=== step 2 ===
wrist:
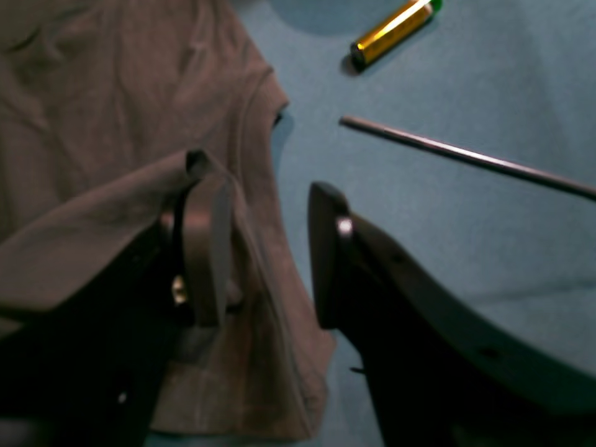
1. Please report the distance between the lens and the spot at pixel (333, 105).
approx. 196 millimetres
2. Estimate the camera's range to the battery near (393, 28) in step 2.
approx. 186 millimetres
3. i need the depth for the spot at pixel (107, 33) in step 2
approx. 209 millimetres
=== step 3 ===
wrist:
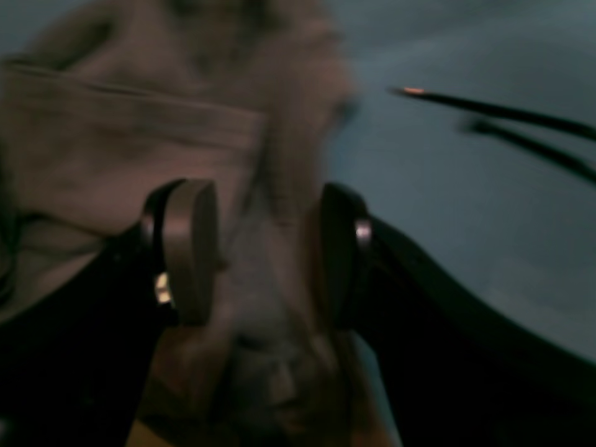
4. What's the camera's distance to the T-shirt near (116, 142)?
approx. 144 millimetres
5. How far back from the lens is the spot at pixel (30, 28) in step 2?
approx. 213 millimetres
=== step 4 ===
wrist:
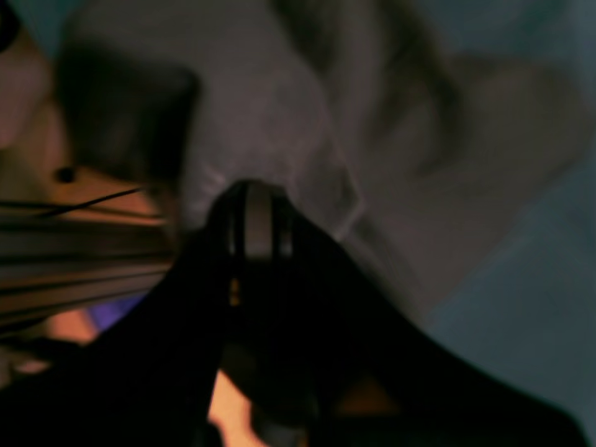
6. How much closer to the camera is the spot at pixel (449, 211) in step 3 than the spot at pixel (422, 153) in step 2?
65 millimetres
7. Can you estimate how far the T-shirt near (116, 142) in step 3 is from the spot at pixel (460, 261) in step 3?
approx. 147 millimetres
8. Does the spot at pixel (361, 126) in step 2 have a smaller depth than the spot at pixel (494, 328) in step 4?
nope
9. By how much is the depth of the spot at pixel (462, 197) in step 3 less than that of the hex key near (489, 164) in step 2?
65 millimetres
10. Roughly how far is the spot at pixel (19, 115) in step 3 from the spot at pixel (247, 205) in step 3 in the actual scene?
approx. 126 millimetres
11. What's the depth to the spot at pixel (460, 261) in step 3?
approx. 126 millimetres
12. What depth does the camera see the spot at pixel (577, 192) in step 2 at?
approx. 185 millimetres
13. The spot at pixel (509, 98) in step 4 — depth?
approx. 171 millimetres
